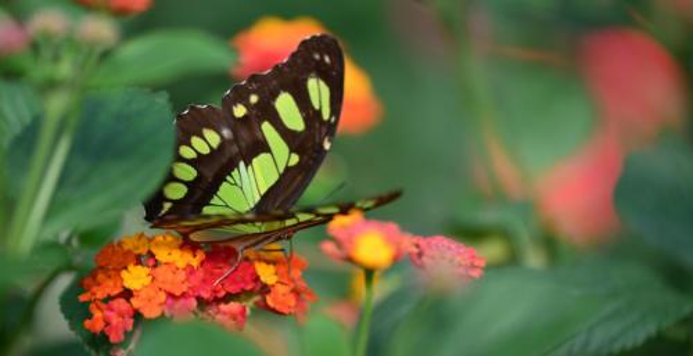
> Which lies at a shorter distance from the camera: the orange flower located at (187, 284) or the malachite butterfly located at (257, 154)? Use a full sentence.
Of the two, the orange flower located at (187, 284) and the malachite butterfly located at (257, 154), the one nearest the camera is the orange flower.
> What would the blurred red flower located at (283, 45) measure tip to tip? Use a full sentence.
The estimate for the length of the blurred red flower located at (283, 45) is 3.9 cm.
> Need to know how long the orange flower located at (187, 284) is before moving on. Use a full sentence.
The longest visible dimension of the orange flower located at (187, 284) is 3.8 cm.
